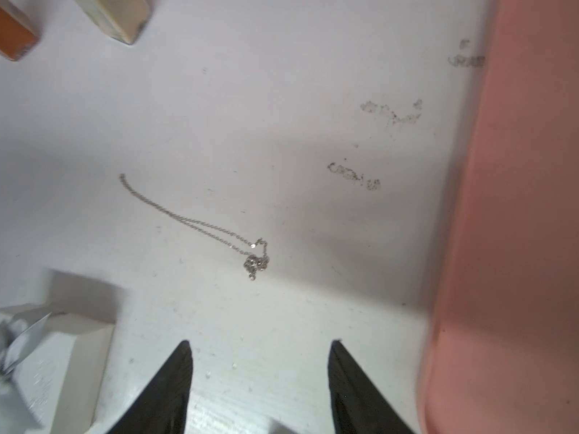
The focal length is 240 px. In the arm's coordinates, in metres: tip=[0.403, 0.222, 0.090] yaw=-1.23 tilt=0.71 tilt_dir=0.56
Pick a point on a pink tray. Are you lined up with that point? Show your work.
Pink tray: at (535, 226)
Spot straight below the gripper: (282, 318)
Gap right in the picture ~ 0.157 m
Gap up in the picture ~ 0.056 m
Picture right, in the arm's axes = (cos(yaw), sin(yaw)) = (cos(-1.23), sin(-1.23)) = (0.334, -0.942)
Picture up, in the arm's axes = (-sin(yaw), cos(yaw)) = (0.942, 0.334)
Move = gap right * picture right + gap up * picture up = 0.157 * (0.334, -0.942) + 0.056 * (0.942, 0.334) = (0.105, -0.129) m
Goal = tip + move = (0.403, 0.222) + (0.105, -0.129) = (0.508, 0.093) m
Length of the move = sqrt(0.105**2 + (-0.129)**2) = 0.166 m
Lined up (within 0.02 m)? 0.166 >= 0.02, so no
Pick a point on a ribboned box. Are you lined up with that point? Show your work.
Ribboned box: at (37, 361)
Spot straight below the gripper: (282, 318)
Gap right in the picture ~ -0.159 m
Gap up in the picture ~ -0.025 m
Picture right, in the arm's axes = (cos(yaw), sin(yaw)) = (cos(-1.23), sin(-1.23)) = (0.334, -0.942)
Picture up, in the arm's axes = (-sin(yaw), cos(yaw)) = (0.942, 0.334)
Move = gap right * picture right + gap up * picture up = -0.159 * (0.334, -0.942) + (-0.025) * (0.942, 0.334) = (-0.077, 0.141) m
Goal = tip + move = (0.403, 0.222) + (-0.077, 0.141) = (0.326, 0.363) m
Length of the move = sqrt((-0.077)**2 + 0.141**2) = 0.161 m
Lined up (within 0.02 m)? 0.161 >= 0.02, so no
